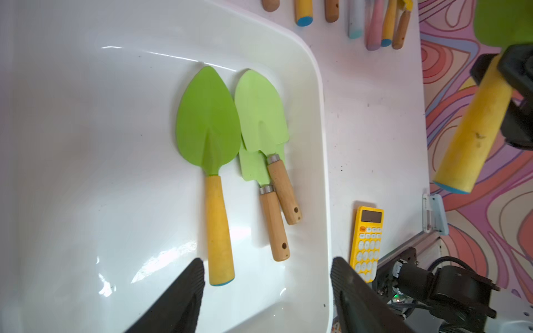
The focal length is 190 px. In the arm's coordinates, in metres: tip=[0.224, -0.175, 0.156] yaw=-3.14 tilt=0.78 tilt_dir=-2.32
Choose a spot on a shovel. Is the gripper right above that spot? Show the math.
Shovel: at (208, 126)
Going straight down, the gripper lands at: (204, 223)
Error right in the image ≈ 0.005 m
Error up in the image ≈ 0.097 m
Image right, in the arm's axes = (cos(yaw), sin(yaw)) = (cos(-3.14), sin(-3.14)) = (-1.000, -0.002)
Image up, in the arm's axes = (-sin(yaw), cos(yaw)) = (0.002, -1.000)
Move = error right × image right + error up × image up = 0.005 × (-1.000, -0.002) + 0.097 × (0.002, -1.000) = (-0.005, -0.097) m
New position = tip + move = (0.224, -0.175) + (-0.005, -0.097) = (0.219, -0.272) m
Length of the move = √((-0.005)² + (-0.097)²) = 0.097 m
Lined up (within 0.02 m)? 0.097 ≥ 0.02, so no
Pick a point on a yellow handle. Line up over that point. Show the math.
Yellow handle: at (219, 242)
Going straight down, the gripper lands at: (204, 223)
Error right in the image ≈ 0.012 m
Error up in the image ≈ -0.016 m
Image right, in the arm's axes = (cos(yaw), sin(yaw)) = (cos(-3.14), sin(-3.14)) = (-1.000, -0.002)
Image up, in the arm's axes = (-sin(yaw), cos(yaw)) = (0.002, -1.000)
Move = error right × image right + error up × image up = 0.012 × (-1.000, -0.002) + (-0.016) × (0.002, -1.000) = (-0.012, 0.016) m
New position = tip + move = (0.224, -0.175) + (-0.012, 0.016) = (0.212, -0.159) m
Length of the move = √((-0.012)² + 0.016²) = 0.02000 m
Lined up before the move (within 0.02 m)? 0.02000 ≥ 0.02, so no
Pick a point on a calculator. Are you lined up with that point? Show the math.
Calculator: at (365, 245)
Going straight down, the gripper lands at: (204, 223)
Error right in the image ≈ 0.301 m
Error up in the image ≈ -0.076 m
Image right, in the arm's axes = (cos(yaw), sin(yaw)) = (cos(-3.14), sin(-3.14)) = (-1.000, -0.002)
Image up, in the arm's axes = (-sin(yaw), cos(yaw)) = (0.002, -1.000)
Move = error right × image right + error up × image up = 0.301 × (-1.000, -0.002) + (-0.076) × (0.002, -1.000) = (-0.301, 0.075) m
New position = tip + move = (0.224, -0.175) + (-0.301, 0.075) = (-0.077, -0.100) m
Length of the move = √((-0.301)² + 0.075²) = 0.310 m
Lined up (within 0.02 m)? 0.310 ≥ 0.02, so no
